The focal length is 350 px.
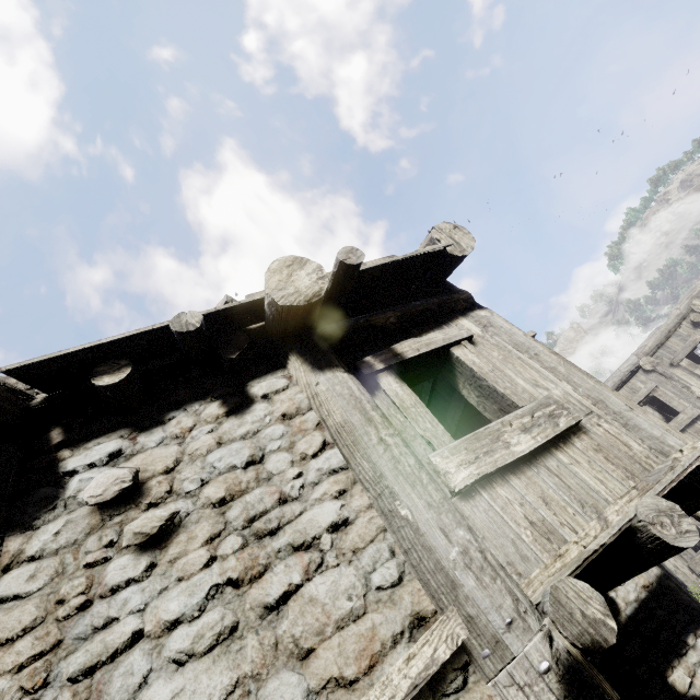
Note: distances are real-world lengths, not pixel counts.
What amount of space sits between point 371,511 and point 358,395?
0.91 m

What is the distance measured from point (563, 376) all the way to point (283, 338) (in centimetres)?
274

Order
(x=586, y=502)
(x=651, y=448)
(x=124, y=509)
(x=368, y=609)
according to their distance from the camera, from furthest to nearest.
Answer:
(x=651, y=448)
(x=586, y=502)
(x=124, y=509)
(x=368, y=609)

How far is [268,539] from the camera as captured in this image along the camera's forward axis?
2.15 metres

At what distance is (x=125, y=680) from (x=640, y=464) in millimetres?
3550

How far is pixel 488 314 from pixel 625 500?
228 centimetres

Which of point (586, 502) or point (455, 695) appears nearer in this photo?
point (455, 695)

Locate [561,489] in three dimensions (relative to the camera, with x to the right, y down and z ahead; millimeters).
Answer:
(1541, 1016, 2549)

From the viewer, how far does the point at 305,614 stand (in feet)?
6.07

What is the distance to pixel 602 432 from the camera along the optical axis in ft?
9.65

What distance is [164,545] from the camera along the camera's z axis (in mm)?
2131

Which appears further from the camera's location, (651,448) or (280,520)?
(651,448)

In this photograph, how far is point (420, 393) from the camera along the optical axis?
571 centimetres

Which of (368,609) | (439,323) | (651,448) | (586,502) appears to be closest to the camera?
(368,609)

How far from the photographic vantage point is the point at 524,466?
106 inches

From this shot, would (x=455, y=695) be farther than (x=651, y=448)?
No

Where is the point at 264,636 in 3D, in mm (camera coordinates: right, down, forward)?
(-436, 1453, 1778)

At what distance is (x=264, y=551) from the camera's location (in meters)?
2.10

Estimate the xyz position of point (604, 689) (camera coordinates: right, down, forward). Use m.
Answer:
(1.13, 1.51, 1.56)

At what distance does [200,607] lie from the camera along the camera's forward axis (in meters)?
1.88

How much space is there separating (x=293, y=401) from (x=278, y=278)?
42.3 inches

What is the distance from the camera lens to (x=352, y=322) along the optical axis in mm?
3914

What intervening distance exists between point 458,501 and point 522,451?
66 cm
